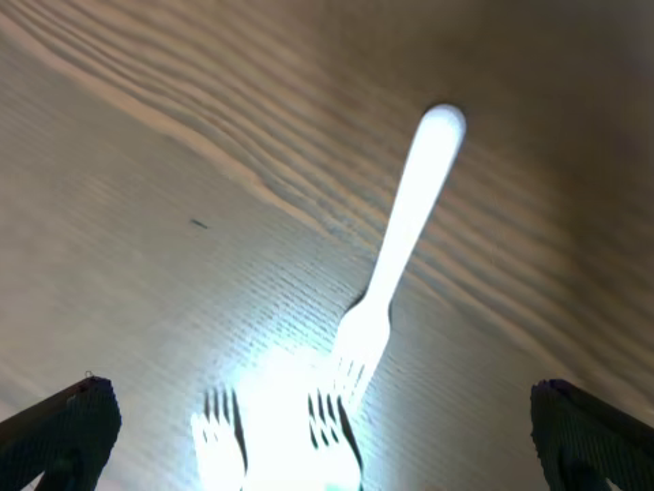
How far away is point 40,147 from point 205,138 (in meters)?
0.098

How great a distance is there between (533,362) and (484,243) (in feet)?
0.225

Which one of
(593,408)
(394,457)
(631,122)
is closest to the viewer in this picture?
(593,408)

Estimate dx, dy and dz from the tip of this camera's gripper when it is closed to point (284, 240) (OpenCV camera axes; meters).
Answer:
(-0.021, -0.037, 0.145)

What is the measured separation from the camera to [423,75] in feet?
0.740

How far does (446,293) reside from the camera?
9.26 inches

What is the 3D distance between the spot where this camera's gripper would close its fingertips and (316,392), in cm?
15.9

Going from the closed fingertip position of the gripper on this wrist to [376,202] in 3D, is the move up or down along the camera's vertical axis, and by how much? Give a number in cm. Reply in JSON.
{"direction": "up", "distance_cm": 5.6}

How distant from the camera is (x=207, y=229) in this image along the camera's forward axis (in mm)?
243

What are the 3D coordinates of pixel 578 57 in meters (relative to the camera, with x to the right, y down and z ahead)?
(0.124, -0.092, 0.218)

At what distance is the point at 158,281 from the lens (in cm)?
24.9

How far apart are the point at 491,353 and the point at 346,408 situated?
3.29 inches

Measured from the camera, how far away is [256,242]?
0.241m

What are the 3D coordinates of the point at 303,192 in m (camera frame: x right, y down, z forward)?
(-0.013, -0.028, 0.237)

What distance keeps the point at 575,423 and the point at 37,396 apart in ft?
0.961

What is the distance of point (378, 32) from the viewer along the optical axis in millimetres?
225

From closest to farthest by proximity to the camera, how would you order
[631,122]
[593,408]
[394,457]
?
1. [593,408]
2. [631,122]
3. [394,457]

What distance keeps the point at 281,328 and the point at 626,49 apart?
223 millimetres

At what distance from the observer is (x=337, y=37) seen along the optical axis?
227 millimetres

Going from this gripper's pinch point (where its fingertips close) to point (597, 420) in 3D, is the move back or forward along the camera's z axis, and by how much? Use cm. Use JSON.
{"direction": "back", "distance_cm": 2.0}

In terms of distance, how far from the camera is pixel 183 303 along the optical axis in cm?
24.8

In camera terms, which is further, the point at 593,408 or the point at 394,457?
the point at 394,457

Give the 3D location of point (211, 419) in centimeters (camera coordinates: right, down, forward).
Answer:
(-6.6, 10.0, 25.2)

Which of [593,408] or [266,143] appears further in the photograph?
[266,143]

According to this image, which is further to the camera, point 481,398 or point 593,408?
point 481,398

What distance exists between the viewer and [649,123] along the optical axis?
8.59 inches

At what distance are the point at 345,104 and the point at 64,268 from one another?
0.185 meters
